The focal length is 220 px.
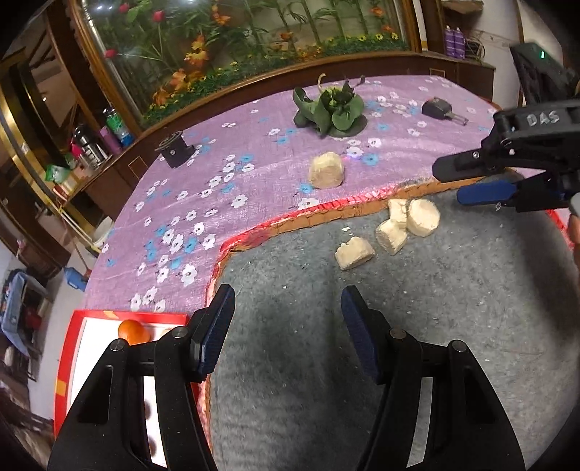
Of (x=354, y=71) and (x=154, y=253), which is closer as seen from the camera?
(x=154, y=253)

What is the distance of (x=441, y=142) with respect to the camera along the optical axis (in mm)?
244

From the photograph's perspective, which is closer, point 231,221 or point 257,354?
point 257,354

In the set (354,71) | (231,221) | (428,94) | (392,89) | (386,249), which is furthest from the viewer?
(354,71)

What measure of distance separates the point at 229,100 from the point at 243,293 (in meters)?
1.209

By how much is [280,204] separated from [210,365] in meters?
0.203

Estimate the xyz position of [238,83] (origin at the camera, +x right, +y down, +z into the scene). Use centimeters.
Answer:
(-27.3, -86.0, 101.6)

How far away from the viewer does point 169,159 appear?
42.0 centimetres

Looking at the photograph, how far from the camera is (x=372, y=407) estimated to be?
0.347 ft

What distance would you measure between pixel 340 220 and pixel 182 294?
17.8 centimetres

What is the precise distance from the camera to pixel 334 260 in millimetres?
182

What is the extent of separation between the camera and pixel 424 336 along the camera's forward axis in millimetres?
124

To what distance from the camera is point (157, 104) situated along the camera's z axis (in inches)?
40.63

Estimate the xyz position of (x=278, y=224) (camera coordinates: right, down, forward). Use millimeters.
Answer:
(-8, -12, 215)

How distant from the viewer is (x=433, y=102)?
27.6 centimetres

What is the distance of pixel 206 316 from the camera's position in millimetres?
86

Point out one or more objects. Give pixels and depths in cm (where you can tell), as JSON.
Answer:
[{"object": "red-rimmed white tray", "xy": [67, 362]}, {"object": "bare grey mat", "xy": [462, 302], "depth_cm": 12.6}, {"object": "purple flowered cloth", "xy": [189, 217], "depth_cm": 29.6}, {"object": "orange fruit", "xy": [132, 332], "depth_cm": 16.4}]

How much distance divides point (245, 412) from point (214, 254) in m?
0.163
